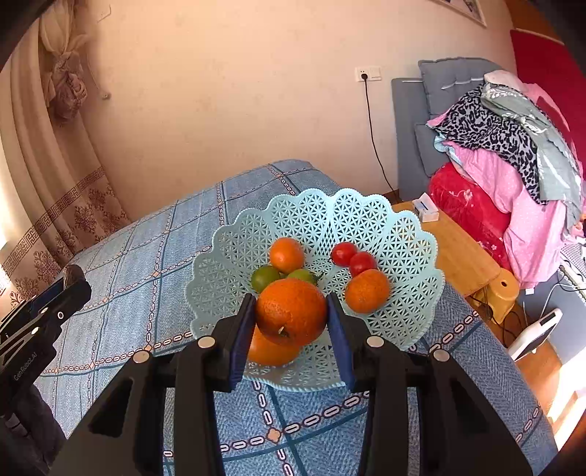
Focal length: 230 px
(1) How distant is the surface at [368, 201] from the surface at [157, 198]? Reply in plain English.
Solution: The surface at [157, 198] and the surface at [368, 201] are 118.3 cm apart.
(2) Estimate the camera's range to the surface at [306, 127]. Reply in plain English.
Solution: Along the camera's viewing axis, the surface at [306, 127] is 110.3 cm out.
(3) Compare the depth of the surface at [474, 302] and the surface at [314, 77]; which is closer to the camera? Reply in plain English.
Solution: Of the surface at [474, 302] and the surface at [314, 77], the shallower in depth is the surface at [474, 302].
